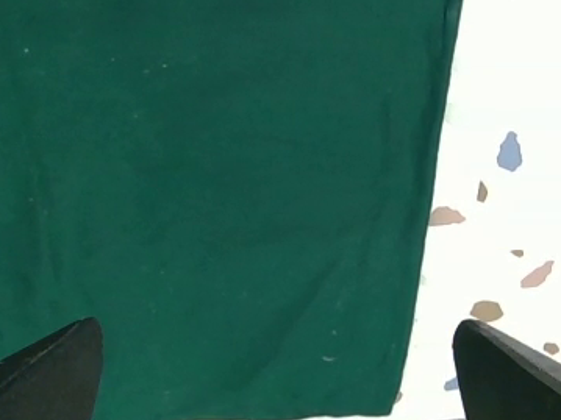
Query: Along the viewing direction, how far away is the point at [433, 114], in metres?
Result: around 0.282 metres
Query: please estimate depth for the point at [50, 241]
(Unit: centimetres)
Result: around 29.5 centimetres
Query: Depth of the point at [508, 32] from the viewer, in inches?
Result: around 10.6 inches
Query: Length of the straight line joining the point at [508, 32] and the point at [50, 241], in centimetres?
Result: around 22.9 centimetres
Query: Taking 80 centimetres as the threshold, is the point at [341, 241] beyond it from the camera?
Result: no
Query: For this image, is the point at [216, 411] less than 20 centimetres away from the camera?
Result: no
